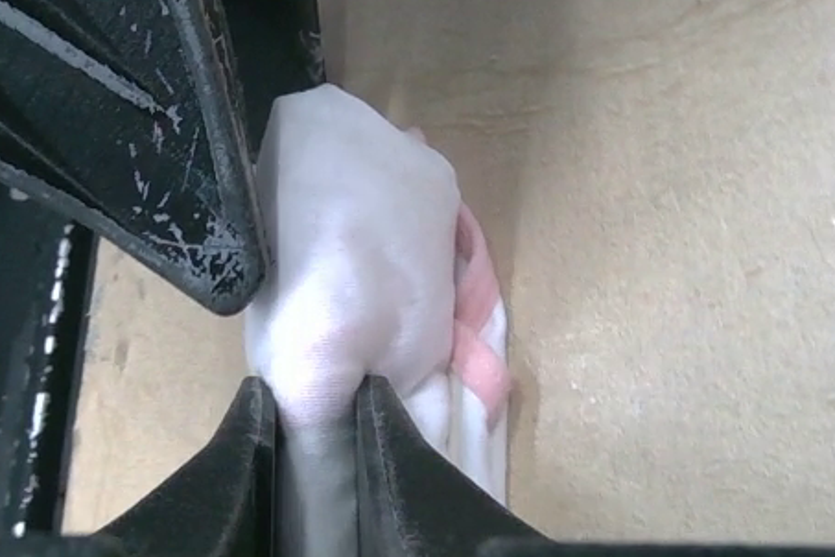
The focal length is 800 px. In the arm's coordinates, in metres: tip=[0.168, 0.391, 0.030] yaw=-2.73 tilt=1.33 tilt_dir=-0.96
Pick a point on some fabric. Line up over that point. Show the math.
Fabric: at (376, 301)
Going straight down, the gripper lands at: (321, 391)
Offset right in the picture ≈ 0.020 m
Offset up in the picture ≈ 0.011 m
Picture right, in the arm's axes = (cos(yaw), sin(yaw)) = (cos(-2.73), sin(-2.73)) = (-0.916, -0.400)
Picture up, in the arm's axes = (-sin(yaw), cos(yaw)) = (0.400, -0.916)
Move = offset right * picture right + offset up * picture up = 0.020 * (-0.916, -0.400) + 0.011 * (0.400, -0.916) = (-0.014, -0.018) m
Target = tip + move = (0.168, 0.391) + (-0.014, -0.018) = (0.154, 0.373) m
Distance to move = sqrt((-0.014)^2 + (-0.018)^2) = 0.023 m
Lined up to begin with (within 0.02 m)? 0.023 >= 0.02, so no
